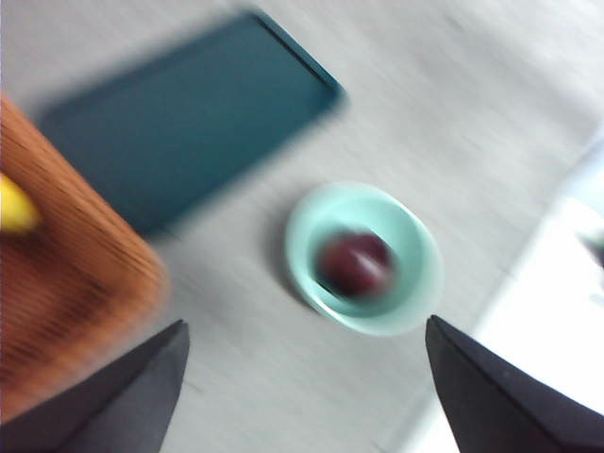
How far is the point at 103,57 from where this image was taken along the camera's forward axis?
40.5 cm

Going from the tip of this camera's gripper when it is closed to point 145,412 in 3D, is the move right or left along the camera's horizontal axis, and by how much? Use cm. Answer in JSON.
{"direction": "left", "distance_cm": 3.8}

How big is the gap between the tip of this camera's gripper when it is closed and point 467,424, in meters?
0.046

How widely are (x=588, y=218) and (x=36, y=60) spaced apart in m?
0.601

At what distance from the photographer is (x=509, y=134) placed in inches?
20.59

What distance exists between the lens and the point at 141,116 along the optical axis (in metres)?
0.388

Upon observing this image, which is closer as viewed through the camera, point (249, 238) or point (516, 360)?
point (249, 238)

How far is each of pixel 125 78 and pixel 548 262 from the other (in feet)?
1.525

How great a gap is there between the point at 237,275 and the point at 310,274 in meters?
0.062

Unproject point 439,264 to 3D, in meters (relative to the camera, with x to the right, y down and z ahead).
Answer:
(0.128, 0.037, 0.420)

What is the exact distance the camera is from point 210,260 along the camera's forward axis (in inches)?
14.06

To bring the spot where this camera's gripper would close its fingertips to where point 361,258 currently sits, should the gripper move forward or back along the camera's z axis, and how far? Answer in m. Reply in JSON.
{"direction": "forward", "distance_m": 0.212}

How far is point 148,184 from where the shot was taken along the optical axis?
14.33 inches

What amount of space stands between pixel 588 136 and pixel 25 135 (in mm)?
626

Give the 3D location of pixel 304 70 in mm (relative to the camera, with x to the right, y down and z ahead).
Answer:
(-5, -170, 466)

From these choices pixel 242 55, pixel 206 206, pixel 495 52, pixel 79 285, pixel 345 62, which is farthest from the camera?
pixel 495 52

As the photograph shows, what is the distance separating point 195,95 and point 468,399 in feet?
1.269

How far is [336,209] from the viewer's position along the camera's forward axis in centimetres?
38.1

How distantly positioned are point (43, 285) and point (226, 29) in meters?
0.311

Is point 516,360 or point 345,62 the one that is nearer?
point 516,360

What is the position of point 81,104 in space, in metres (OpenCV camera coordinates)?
(-0.198, -0.107, 0.375)

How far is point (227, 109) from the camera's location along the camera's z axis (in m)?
0.418

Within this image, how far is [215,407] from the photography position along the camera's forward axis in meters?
0.315

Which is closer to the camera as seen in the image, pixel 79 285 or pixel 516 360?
pixel 79 285

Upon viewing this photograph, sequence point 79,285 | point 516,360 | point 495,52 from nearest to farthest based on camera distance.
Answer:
point 79,285, point 516,360, point 495,52

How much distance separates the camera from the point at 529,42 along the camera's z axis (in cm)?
61.3

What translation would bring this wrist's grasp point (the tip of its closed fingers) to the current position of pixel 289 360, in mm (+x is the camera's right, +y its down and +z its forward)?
(-17, 77, 221)
